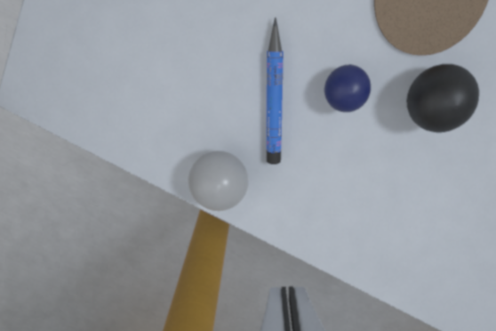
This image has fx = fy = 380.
**Question:** Sideways adjustment for the ball at 443,98?
**Answer:** 13.6 centimetres right

**Question:** Distance the end effector must still advance to draw even with the ball at 348,88?
**Answer:** about 20.8 centimetres

**Question:** Sideways and up-down adjustment to point the claw at the ball at 348,88?
**Answer:** 6.4 centimetres right, then 3.9 centimetres up

**Question:** How far does the camera sit from the marker?
**Answer:** about 33.7 centimetres

**Question:** With respect to the TCP, which is closer, the spot at pixel 405,9 or the ball at 218,181?
**Answer:** the ball at 218,181

**Question:** Measured only along the gripper's pointing direction, how far away from the fingertips is the ball at 443,98?
**Answer:** about 19.2 centimetres

